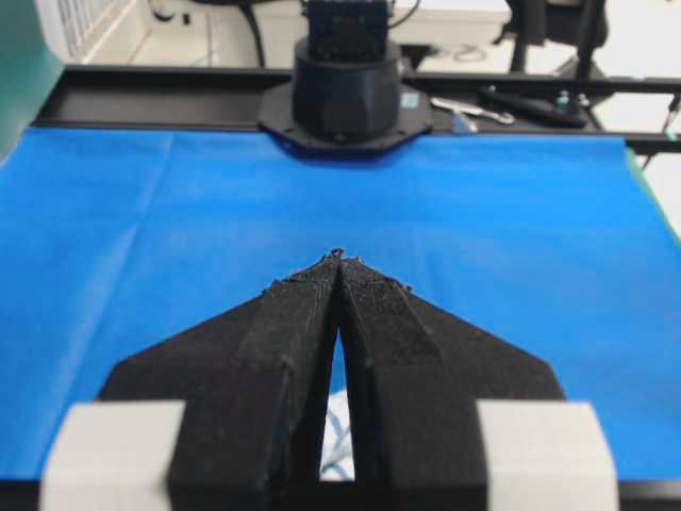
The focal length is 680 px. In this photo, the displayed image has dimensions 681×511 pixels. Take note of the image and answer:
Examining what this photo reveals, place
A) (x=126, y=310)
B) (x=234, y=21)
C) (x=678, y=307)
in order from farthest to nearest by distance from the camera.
(x=234, y=21) → (x=678, y=307) → (x=126, y=310)

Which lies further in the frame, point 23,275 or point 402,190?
point 402,190

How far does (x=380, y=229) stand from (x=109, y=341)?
544 millimetres

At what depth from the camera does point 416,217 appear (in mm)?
666

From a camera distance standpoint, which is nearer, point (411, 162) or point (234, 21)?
point (411, 162)

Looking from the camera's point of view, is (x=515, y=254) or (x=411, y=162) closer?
(x=515, y=254)

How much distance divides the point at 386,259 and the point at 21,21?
22.34 inches

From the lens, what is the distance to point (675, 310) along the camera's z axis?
56.3 centimetres

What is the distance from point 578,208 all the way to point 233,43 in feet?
3.384

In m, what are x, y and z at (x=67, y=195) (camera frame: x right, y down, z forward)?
(-0.266, -0.056, 0.689)

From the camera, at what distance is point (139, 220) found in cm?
65.4

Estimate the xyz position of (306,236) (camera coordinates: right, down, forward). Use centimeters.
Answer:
(-2.0, -1.3, 63.7)

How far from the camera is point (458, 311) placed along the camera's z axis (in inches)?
21.80

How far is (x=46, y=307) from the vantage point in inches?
21.58

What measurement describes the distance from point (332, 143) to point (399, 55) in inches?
5.27

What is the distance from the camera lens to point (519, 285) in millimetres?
136

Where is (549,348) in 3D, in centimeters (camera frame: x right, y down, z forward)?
(3.8, 1.7, 11.7)

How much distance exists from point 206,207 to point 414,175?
8.80 inches

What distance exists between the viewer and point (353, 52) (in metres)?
0.746

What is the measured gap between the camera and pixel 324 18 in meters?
0.725

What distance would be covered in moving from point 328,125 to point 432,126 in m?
0.130

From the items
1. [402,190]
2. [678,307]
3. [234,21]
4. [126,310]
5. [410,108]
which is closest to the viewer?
[126,310]

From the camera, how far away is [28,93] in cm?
82.5
